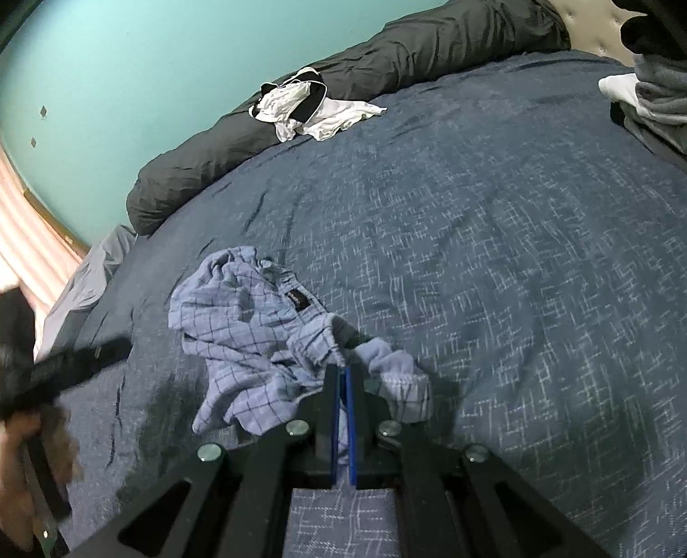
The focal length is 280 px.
Report the point-to-point distance between the point at 475,108 and the dark blue bedspread at pixel 502,271.
Answer:
Looks like 0.352 m.
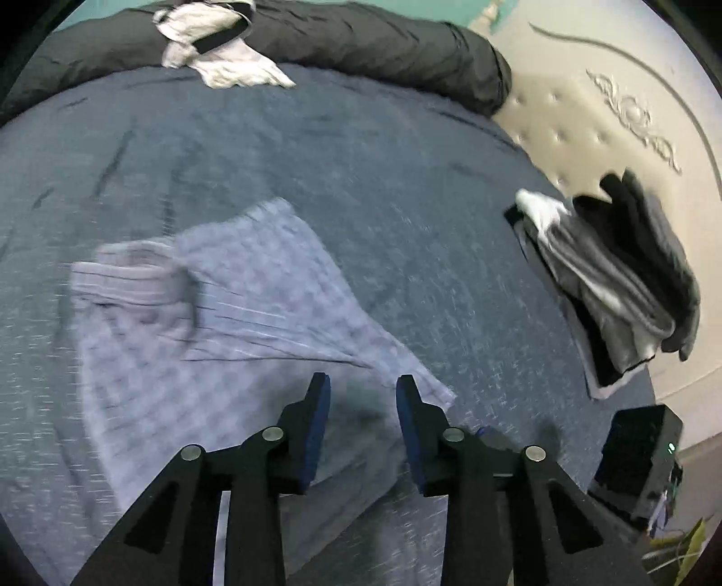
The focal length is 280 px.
Report the point-to-point distance between the bed at pixel 361,171 and the pale blue checked garment at pixel 216,307.
Answer:
Looks like 0.244 m.
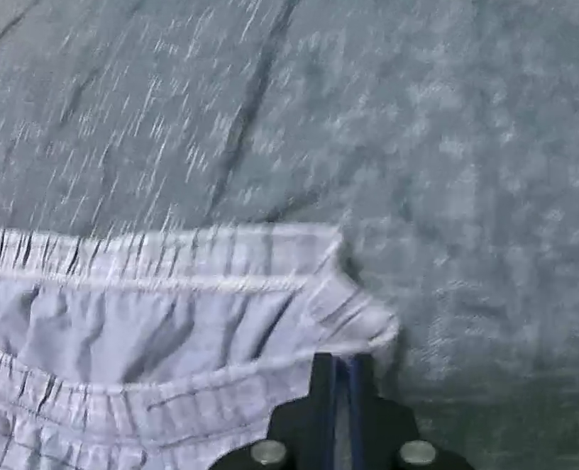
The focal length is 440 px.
Report the point-to-point distance between the point at 526,42 and the point at 151,31.
Answer:
Looks like 0.268 m.
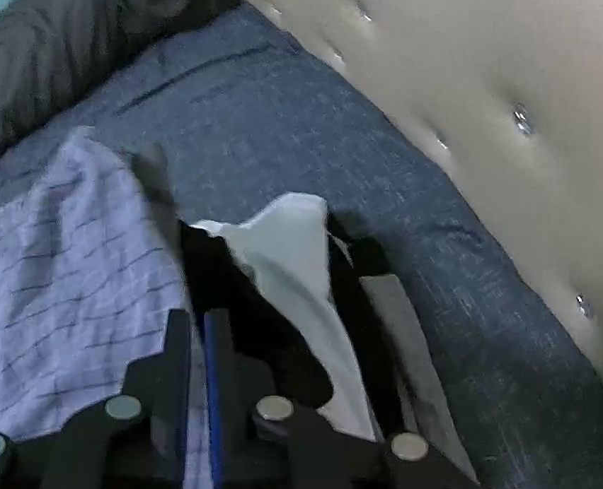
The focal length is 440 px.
Report the point-to-point distance between the black-and-white garment at pixel 268,265 and the point at 397,323.
Answer:
Looks like 0.108 m.
